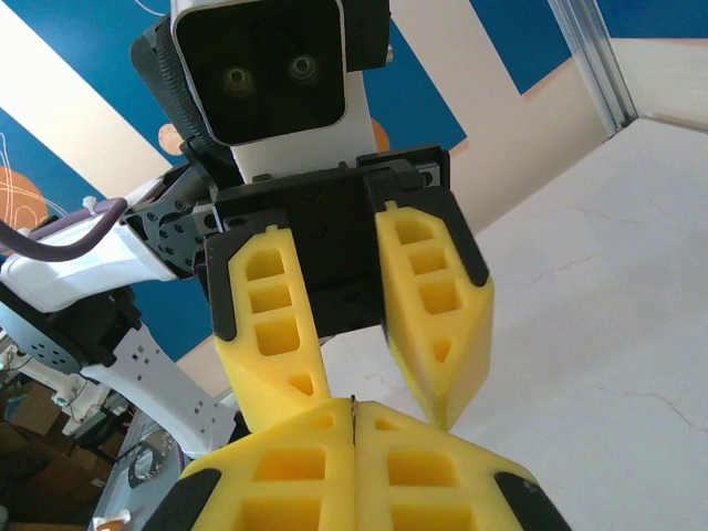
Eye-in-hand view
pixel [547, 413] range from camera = 45 centimeters
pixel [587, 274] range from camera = 55 centimeters
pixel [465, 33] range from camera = 67 centimeters
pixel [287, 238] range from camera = 13 centimeters
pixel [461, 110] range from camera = 72 centimeters
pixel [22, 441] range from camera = 253 centimeters
